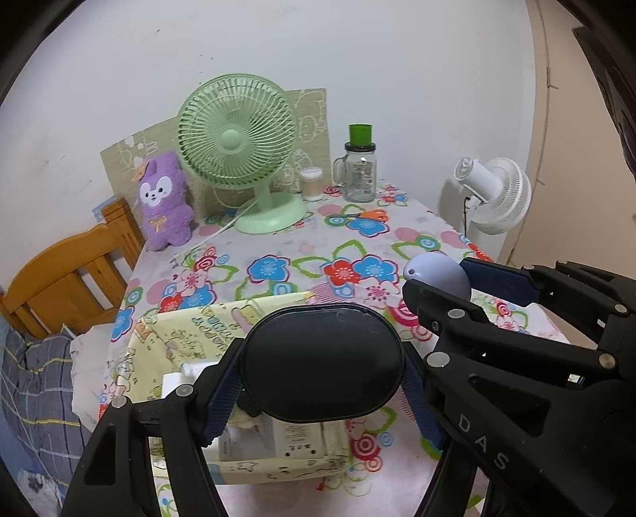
**Question:** pixel [118, 249] further than 100 cm from cam
Reply YES or NO.
**Answer:** NO

**Question:** Is pixel [154, 225] out past 80 cm from the camera? Reply YES or NO.
**Answer:** NO

**Question:** Has pixel [235, 130] got more than 68 cm of space between it and the camera? Reply YES or NO.
**Answer:** NO

